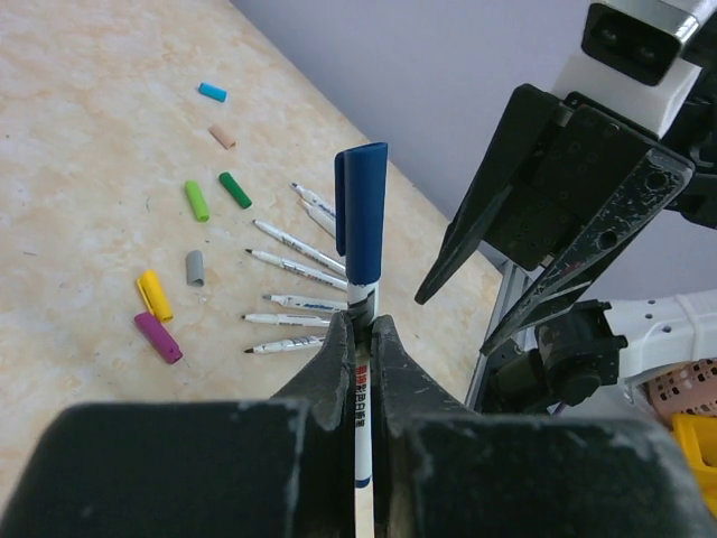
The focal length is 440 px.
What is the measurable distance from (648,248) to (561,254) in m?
0.577

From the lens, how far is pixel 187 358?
0.322 meters

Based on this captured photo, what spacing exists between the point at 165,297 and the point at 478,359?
1.239 feet

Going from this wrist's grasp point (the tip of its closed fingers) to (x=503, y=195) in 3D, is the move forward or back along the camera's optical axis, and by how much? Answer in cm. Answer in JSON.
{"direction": "forward", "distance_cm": 8.9}

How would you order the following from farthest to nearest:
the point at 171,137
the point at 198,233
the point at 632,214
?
1. the point at 171,137
2. the point at 198,233
3. the point at 632,214

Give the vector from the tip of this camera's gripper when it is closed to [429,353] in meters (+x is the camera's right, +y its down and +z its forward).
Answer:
(0.073, 0.076, 0.347)

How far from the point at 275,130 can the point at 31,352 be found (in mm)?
390

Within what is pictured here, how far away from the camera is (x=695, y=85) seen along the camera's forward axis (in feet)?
0.821

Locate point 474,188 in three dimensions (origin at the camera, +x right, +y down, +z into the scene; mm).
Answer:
(59, -43, 235)

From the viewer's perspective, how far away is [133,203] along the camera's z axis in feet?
1.213

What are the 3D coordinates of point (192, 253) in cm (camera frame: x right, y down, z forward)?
(-14.5, -1.3, 36.8)

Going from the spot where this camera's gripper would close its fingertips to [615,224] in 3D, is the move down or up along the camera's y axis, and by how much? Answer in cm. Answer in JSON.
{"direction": "up", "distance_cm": 4.1}

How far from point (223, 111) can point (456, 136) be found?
370 millimetres

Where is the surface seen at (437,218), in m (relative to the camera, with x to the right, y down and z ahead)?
(0.118, -0.083, 0.706)

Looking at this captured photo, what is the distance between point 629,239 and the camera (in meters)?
0.215

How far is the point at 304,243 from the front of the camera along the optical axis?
45.9 cm

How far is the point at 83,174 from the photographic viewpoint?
1.170 feet

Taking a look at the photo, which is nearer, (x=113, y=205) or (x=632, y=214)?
(x=632, y=214)

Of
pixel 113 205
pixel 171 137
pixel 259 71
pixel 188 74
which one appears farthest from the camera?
pixel 259 71

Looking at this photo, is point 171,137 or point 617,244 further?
point 171,137

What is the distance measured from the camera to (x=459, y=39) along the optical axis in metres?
0.645

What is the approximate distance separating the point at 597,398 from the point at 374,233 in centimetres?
67.2

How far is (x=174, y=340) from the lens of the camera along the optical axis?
12.71 inches

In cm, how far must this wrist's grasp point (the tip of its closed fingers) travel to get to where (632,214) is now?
14.4

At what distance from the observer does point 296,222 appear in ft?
1.593

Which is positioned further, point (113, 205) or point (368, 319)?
point (113, 205)

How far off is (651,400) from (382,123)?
68.6cm
